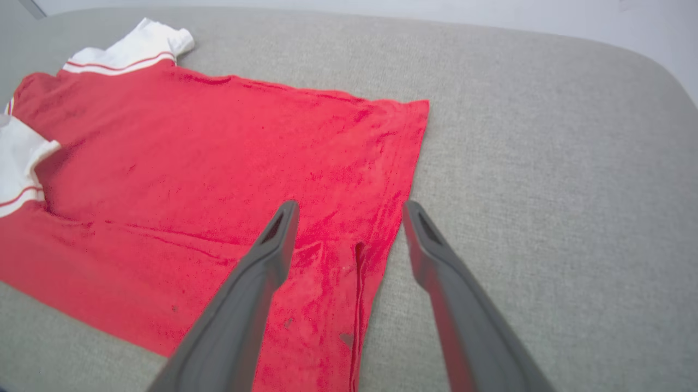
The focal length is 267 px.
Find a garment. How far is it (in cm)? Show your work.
Location: (218, 163)
Endpoints: (150, 350), (232, 75)
Size in pixels = √((232 - 150)² + (350 - 75)²) = 287 px
Physical size ≈ 24.9 cm
Depth = focal length × physical size / size in pixels = 267 × 24.9 / 287 = 23.2 cm
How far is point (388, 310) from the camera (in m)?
0.163
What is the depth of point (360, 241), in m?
0.181
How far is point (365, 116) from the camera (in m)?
0.234
